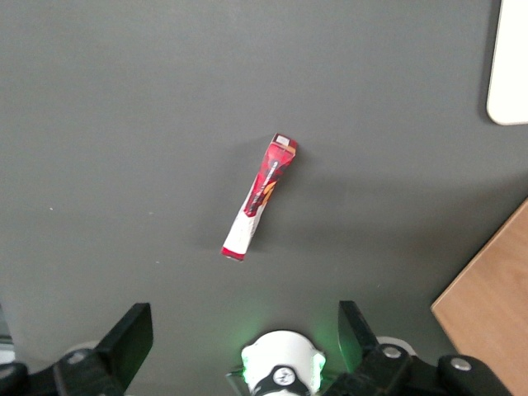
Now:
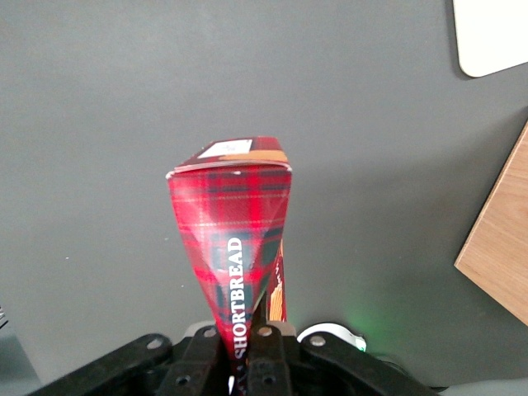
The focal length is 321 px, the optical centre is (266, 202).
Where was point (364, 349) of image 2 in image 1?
[323, 365]
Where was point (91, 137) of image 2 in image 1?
[96, 96]
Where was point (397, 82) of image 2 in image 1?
[416, 110]
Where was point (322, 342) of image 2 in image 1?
on the gripper
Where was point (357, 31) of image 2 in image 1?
[388, 48]
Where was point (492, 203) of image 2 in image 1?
[485, 255]
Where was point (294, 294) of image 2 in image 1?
[265, 296]
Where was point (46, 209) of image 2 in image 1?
[40, 157]
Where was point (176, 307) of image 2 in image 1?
[148, 280]
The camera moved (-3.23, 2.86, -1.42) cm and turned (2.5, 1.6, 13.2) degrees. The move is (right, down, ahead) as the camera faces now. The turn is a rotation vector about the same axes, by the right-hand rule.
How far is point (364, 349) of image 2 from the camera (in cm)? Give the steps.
Match in image 1: (323, 365)
Lens distortion: small
Without the rotation = (323, 365) rotated by (-2.5, -1.6, -13.2) degrees = (353, 365)
Parallax in y = 365 - 349 = 16 px
Pixels from centre = 365 - 202 = 163 px
Depth = (focal length · move down - pixels from centre · move ahead) / parallax = (321 · 2.86 - 163 · (-1.42)) / 16 = (918.06 - (-231.46)) / 16 = 1149.52 / 16 = 71.8 cm
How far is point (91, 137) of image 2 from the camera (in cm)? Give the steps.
Match in image 1: (96, 96)
Lens distortion: small
Without the rotation = (96, 96) rotated by (-2.5, -1.6, -13.2) degrees = (68, 152)
Parallax in x = 68 - 91 = -23 px
Pixels from centre = 68 - 266 = -198 px
Depth = (focal length · move right - pixels from centre · move ahead) / parallax = (321 · (-3.23) - (-198) · (-1.42)) / (-23) = (-1036.83 - 281.16) / (-23) = -1317.99 / (-23) = 57.3 cm
